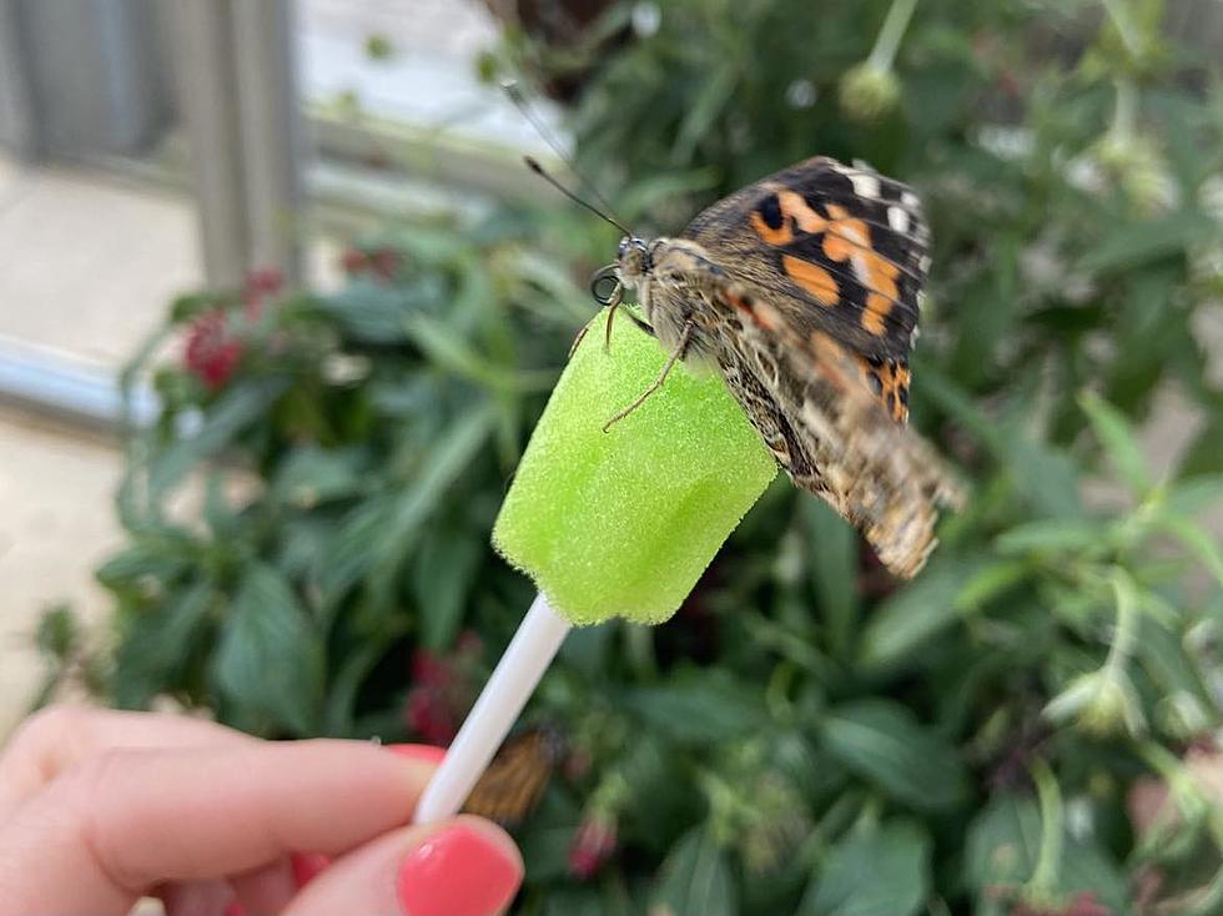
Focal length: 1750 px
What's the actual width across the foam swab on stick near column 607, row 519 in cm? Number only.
2.1
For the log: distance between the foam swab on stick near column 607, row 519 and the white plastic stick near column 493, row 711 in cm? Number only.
2.5
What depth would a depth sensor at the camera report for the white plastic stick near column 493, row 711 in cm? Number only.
18.2
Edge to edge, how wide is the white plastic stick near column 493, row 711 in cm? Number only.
0.5
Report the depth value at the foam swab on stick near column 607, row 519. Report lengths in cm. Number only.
17.4
